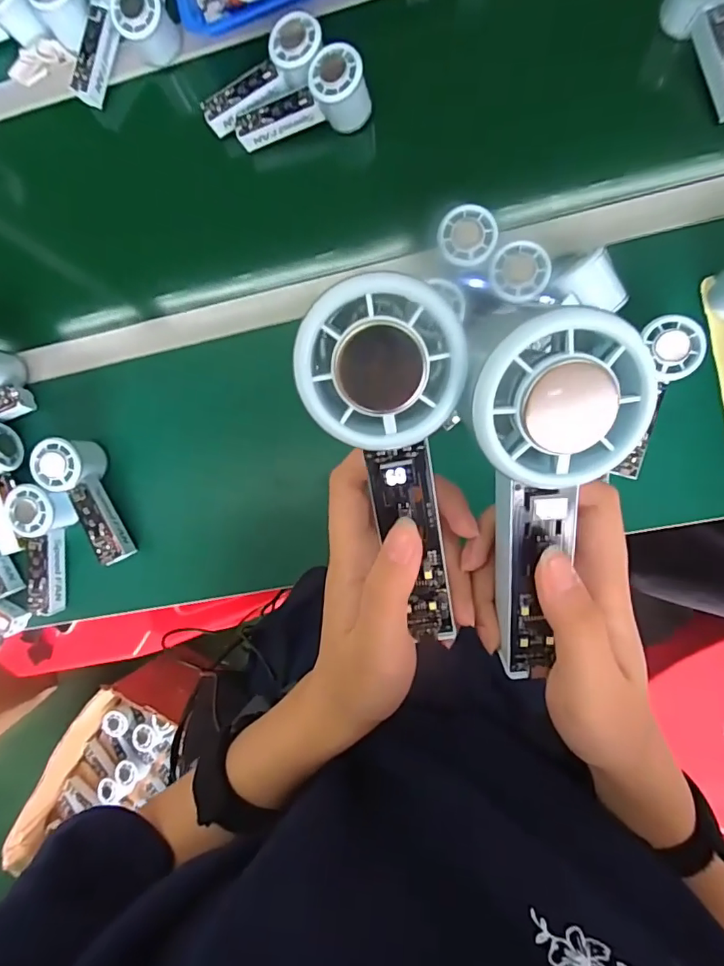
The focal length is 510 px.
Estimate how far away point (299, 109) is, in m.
0.532
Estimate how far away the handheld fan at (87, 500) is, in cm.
57.6
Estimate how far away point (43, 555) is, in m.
0.564
